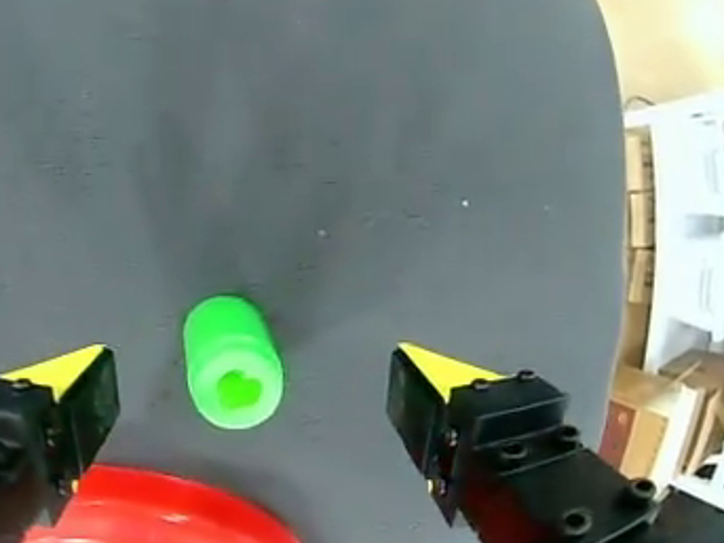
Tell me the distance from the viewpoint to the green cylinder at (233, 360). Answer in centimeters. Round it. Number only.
10
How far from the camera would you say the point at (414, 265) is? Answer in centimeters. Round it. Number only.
17
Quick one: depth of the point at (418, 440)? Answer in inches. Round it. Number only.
4
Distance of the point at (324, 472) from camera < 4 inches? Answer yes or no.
No
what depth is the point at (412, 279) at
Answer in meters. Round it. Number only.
0.17
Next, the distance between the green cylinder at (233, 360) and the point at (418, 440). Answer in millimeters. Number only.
47
